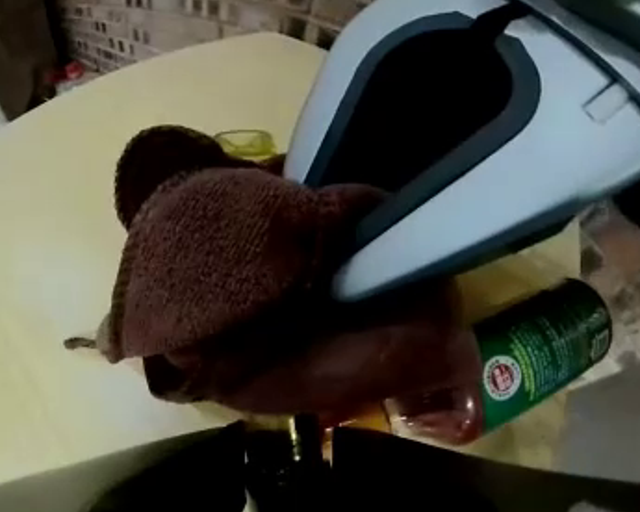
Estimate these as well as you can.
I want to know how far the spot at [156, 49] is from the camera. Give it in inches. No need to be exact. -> Its depth is about 28 in.
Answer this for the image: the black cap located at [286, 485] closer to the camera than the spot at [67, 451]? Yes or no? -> yes
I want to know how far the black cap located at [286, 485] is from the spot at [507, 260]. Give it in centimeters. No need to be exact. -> Somewhere around 25 cm.
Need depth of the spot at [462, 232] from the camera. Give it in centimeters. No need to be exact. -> The spot at [462, 232] sits about 8 cm away.
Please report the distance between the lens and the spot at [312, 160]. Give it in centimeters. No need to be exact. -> Its depth is about 11 cm.
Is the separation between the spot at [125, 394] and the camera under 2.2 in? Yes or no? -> no
